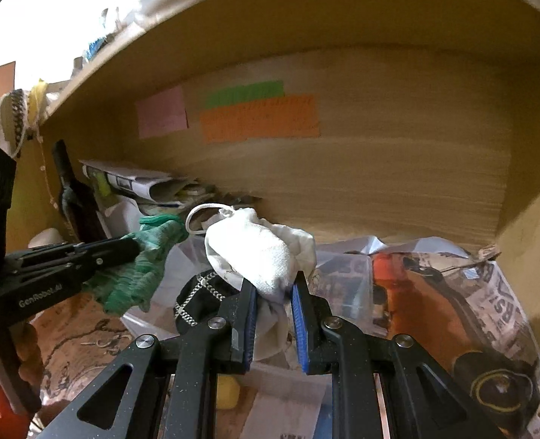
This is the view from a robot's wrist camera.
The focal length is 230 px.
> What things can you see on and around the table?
There is a clear plastic bin, a white cloth, a green cloth, a black item with a white pattern, a dark bottle, a patterned table covering and black gripper arms.
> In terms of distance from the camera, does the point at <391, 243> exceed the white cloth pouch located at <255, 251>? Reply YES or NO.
YES
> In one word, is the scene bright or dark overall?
Bright
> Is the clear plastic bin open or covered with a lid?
The bin is open at the top.
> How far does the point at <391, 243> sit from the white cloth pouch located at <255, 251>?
Around 30.6 cm
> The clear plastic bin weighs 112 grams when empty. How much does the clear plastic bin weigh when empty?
112 grams
